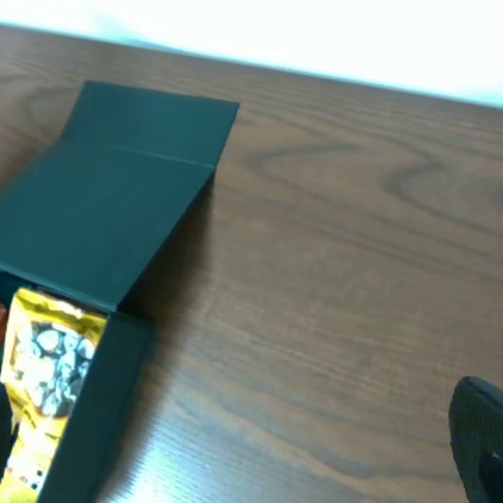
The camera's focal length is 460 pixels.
> Which vertical line of a 3x3 composition grid lies closer to the lid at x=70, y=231: right or left?
left
> Using top-left origin pixel coordinates, which of the lid or the yellow packet at x=52, y=340 has the minimum vertical coordinate?
the lid
> In a 180-degree rotated copy of this photo, is the gripper to the left of the lid?
yes
> To fix the centring error on the yellow packet at x=52, y=340, should the camera be rotated right or left?
left
> If this photo were printed mirror-reversed across a two-page spread, which page would the yellow packet at x=52, y=340 be on, right or left?
right
